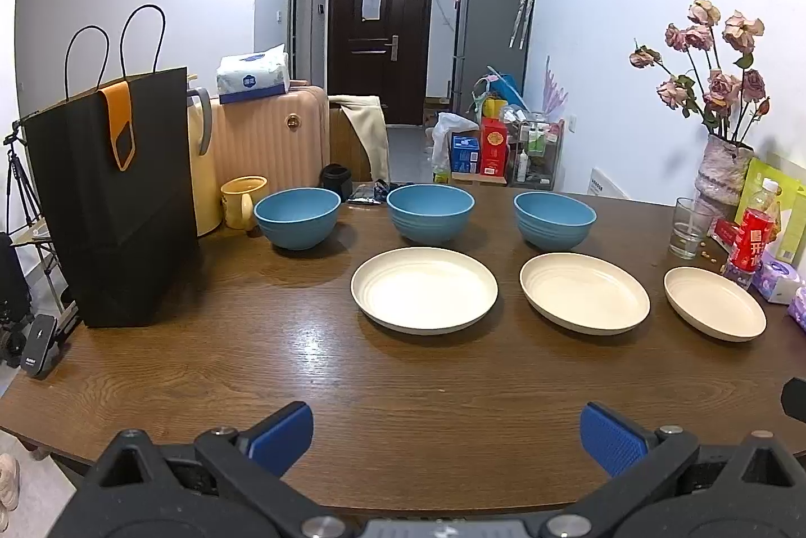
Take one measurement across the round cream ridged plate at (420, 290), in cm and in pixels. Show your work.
Physical size ~ 19.6 cm
Edge pixels: (351, 291), (497, 291)
Apparent size = 497 - 351 = 146 px
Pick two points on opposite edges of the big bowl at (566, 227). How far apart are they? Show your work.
Physical size ~ 12.8 cm
Edge pixels: (515, 210), (587, 234)
Apparent size = sqrt((587 - 515)**2 + (234 - 210)**2) = 76 px
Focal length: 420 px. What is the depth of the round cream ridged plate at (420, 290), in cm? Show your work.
Depth = focal length * physical size / apparent size = 420 * 19.6 / 146 = 56.4 cm
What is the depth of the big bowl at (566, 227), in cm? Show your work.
Depth = focal length * physical size / apparent size = 420 * 12.8 / 76 = 70.7 cm
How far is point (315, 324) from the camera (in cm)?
51.9
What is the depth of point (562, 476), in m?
0.361
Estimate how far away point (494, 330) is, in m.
0.535
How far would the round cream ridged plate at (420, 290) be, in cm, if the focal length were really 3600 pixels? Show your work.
Depth = focal length * physical size / apparent size = 3600 * 19.6 / 146 = 483.3 cm
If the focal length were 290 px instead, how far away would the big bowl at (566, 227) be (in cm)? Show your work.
Depth = focal length * physical size / apparent size = 290 * 12.8 / 76 = 48.8 cm
